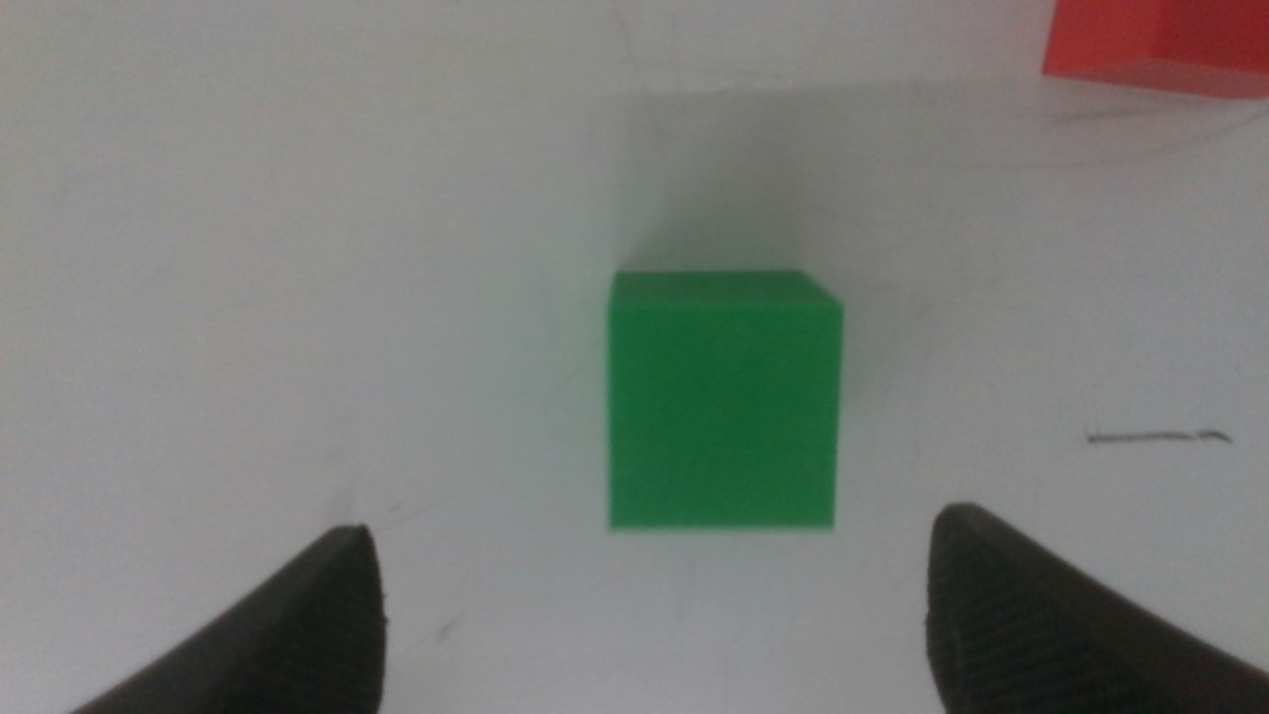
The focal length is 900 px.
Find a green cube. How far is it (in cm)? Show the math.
Position in the image: (722, 401)
Edges: (607, 399), (839, 399)
Size in the image = 839 - 607 = 232 px
True size ≈ 4.8 cm
Distance from the camera = focal length × true size / size in the image = 900 × 4.8 / 232 = 18.6 cm
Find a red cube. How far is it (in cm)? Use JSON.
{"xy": [1170, 38], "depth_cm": 17.7}
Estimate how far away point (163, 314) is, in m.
0.23
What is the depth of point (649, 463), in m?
0.19
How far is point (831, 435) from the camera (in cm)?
18.8
